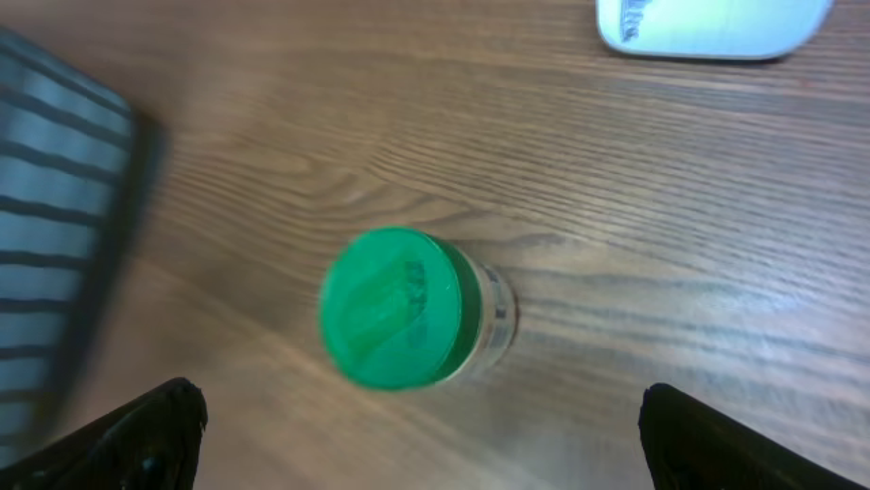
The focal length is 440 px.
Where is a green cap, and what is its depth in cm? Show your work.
Location: (400, 293)
Edges: (400, 227), (400, 388)
Size in pixels = 388 - 227 = 161 px
Real size ~ 6.3 cm
Distance = focal length * real size / size in pixels = 440 * 6.3 / 161 = 17.2 cm
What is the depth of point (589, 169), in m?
0.236
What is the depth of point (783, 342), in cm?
18.8
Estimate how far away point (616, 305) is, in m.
0.218
